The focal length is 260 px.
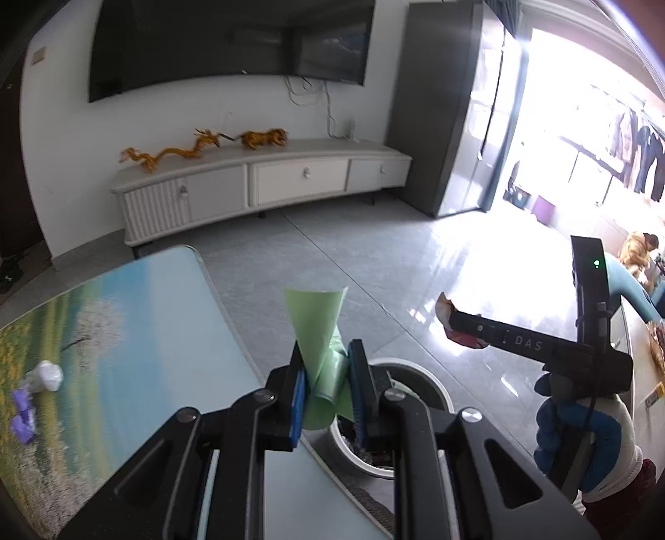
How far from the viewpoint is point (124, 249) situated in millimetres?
1038

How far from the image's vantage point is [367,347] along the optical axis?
0.84m

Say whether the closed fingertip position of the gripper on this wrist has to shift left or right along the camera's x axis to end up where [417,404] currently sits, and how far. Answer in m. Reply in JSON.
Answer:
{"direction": "right", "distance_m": 0.029}

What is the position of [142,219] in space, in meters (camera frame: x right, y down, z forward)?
(-0.812, -0.265, 0.874)

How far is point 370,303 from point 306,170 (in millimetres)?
776

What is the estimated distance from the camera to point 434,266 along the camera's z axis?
1285 mm

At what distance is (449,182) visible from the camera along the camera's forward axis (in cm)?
154.2

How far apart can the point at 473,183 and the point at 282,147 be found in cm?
156.8

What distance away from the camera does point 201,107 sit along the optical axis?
3.089ft

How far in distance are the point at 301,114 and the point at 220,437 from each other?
163.2cm

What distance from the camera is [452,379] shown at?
0.78m

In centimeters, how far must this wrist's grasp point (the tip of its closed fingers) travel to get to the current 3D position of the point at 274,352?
70.1

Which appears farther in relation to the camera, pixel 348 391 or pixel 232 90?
pixel 232 90

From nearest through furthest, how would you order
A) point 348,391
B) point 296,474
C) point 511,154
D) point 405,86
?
1. point 348,391
2. point 296,474
3. point 405,86
4. point 511,154

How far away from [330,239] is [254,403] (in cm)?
128.0

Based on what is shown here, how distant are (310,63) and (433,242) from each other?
4.283 feet

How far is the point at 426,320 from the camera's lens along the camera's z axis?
97.5 cm

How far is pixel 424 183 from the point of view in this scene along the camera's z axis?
168.4 centimetres

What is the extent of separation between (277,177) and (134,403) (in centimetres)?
119.9

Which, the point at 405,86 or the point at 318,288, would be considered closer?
the point at 318,288

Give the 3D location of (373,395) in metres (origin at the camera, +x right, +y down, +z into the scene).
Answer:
(0.015, 0.040, 0.082)

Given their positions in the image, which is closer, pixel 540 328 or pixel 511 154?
pixel 540 328

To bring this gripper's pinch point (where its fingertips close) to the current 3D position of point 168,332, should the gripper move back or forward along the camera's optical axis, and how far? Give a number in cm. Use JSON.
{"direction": "forward", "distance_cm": 12.5}

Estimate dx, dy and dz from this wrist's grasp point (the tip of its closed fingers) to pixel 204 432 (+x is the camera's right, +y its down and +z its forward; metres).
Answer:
(-0.040, 0.014, -0.066)

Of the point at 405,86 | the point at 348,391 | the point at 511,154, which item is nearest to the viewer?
the point at 348,391

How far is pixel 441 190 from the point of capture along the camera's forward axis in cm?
159.9

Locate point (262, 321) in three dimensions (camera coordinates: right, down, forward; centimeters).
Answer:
(-23.3, 14.7, 86.8)
